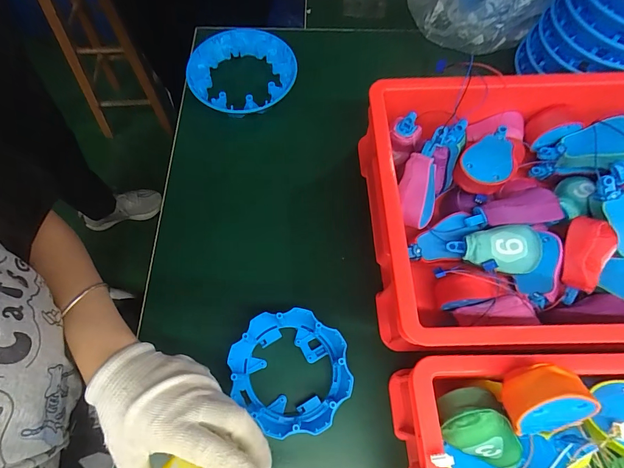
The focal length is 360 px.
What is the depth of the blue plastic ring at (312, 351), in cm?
32.7
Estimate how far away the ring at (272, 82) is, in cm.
44.9
